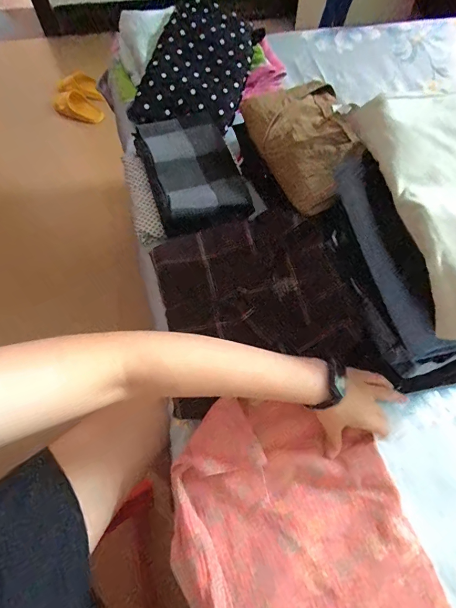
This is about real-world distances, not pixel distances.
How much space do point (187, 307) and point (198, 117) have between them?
382 mm

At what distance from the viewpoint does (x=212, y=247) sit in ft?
1.76

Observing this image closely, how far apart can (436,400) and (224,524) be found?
1.083 ft

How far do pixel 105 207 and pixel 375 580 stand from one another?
4.229ft

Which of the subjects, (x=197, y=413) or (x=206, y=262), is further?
(x=206, y=262)

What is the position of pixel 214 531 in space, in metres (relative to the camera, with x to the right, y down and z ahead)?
(-0.016, 0.265, 0.407)

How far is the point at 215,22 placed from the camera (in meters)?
0.69

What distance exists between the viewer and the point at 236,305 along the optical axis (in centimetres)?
51.2

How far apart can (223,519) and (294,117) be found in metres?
0.58

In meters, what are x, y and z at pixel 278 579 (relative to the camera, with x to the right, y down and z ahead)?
(0.055, 0.300, 0.380)

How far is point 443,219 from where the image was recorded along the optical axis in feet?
1.07

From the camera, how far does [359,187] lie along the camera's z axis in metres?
0.45

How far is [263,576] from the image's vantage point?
1.252 ft

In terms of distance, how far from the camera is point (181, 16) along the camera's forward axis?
2.249 feet

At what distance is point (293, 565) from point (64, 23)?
1974mm

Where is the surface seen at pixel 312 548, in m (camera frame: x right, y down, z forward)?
(0.095, 0.276, 0.393)

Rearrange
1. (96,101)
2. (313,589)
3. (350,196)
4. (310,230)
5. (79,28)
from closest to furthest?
1. (313,589)
2. (350,196)
3. (310,230)
4. (96,101)
5. (79,28)

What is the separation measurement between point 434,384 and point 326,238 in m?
0.25

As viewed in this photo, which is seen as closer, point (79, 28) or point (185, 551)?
point (185, 551)

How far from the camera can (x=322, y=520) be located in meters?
0.41

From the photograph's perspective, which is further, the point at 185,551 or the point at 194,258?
the point at 194,258

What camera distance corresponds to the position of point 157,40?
2.197 ft

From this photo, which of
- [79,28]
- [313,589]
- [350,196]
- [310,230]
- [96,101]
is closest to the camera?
[313,589]
